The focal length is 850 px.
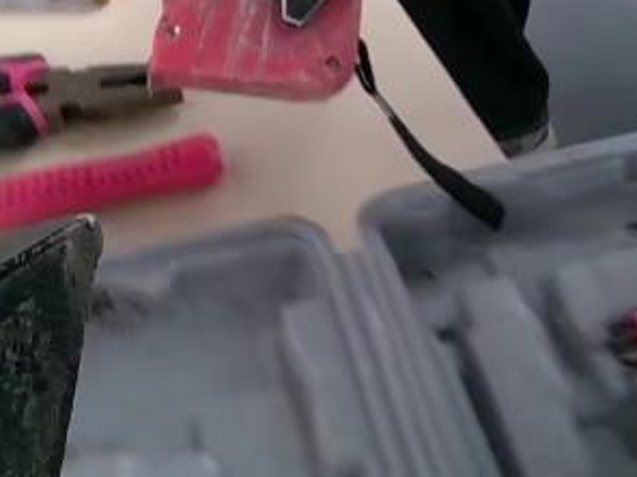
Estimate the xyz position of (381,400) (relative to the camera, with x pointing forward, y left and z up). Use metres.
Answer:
(0.217, -0.016, -0.040)

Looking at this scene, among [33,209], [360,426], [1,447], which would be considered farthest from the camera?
[33,209]

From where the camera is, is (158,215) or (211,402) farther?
(158,215)

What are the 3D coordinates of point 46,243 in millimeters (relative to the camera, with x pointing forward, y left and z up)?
(87, 28, 0)

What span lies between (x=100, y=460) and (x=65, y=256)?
0.138 m

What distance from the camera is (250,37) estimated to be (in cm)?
22.5

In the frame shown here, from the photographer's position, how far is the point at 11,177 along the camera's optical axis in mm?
310

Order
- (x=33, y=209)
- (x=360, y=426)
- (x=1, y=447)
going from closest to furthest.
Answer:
(x=1, y=447)
(x=360, y=426)
(x=33, y=209)

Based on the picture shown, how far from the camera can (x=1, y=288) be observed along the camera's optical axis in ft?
0.242

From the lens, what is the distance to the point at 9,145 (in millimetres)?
316

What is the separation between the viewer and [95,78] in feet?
1.075

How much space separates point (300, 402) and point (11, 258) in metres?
0.151

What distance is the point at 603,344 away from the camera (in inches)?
9.07

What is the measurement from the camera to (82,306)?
0.309ft

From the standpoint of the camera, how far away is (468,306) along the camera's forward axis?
0.777 ft

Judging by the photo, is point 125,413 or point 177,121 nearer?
point 125,413

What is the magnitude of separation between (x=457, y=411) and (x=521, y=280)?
5.3 centimetres

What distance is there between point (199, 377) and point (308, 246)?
0.161ft

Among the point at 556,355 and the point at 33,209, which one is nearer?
the point at 556,355

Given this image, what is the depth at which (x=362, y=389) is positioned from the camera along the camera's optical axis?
21.9 cm

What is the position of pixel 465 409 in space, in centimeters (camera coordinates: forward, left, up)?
(21.7, -3.6, -4.2)

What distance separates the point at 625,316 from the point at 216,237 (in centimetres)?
11.8

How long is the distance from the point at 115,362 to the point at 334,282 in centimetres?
6.4
